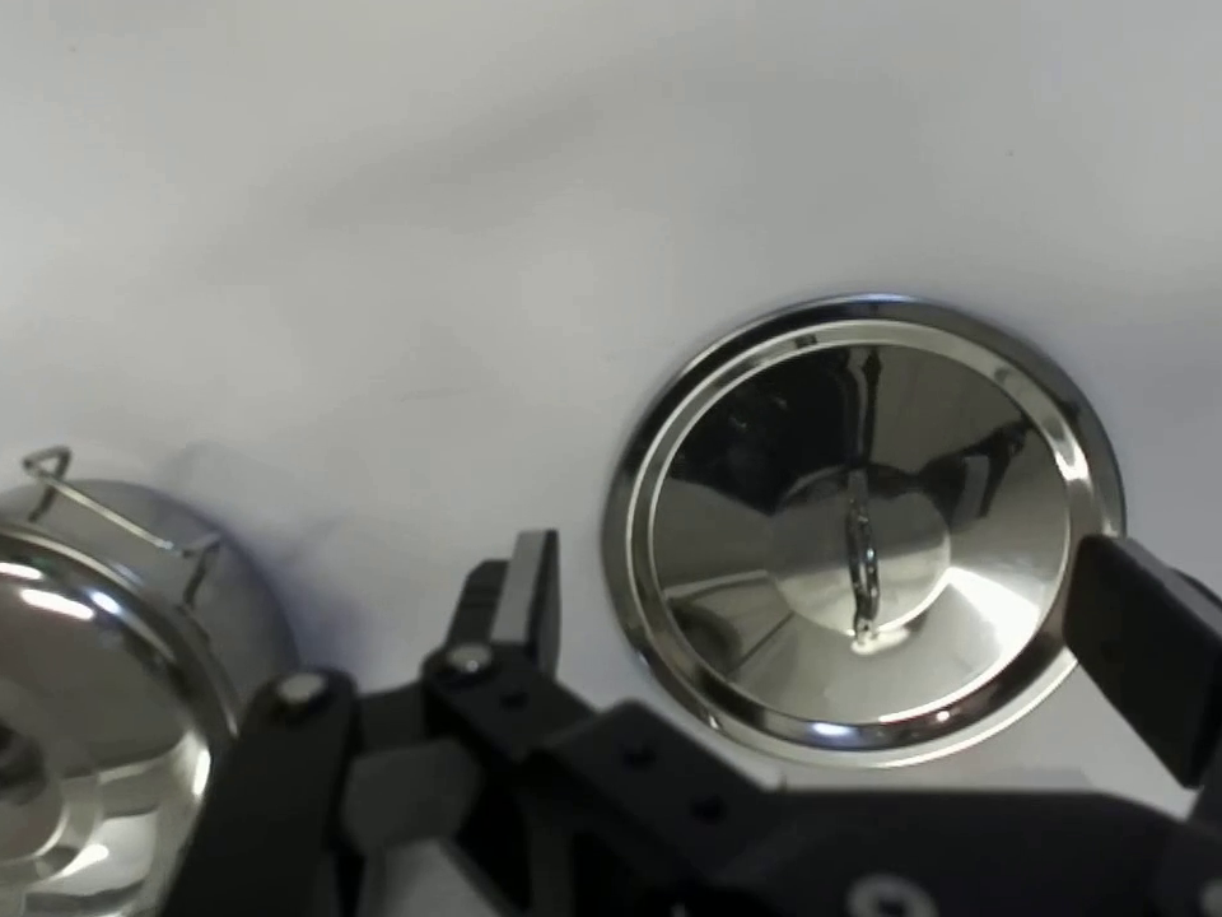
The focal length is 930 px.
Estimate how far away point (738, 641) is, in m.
0.20
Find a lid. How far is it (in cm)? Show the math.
Position in the image: (868, 479)
Opposite edges: (780, 755), (936, 306)
Apparent size = sqrt((936 - 780)^2 + (755 - 306)^2) = 475 px
Real size: about 9.9 cm
Depth = focal length * real size / apparent size = 930 * 9.9 / 475 = 19.4 cm
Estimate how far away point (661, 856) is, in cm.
8.1
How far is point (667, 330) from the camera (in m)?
0.18
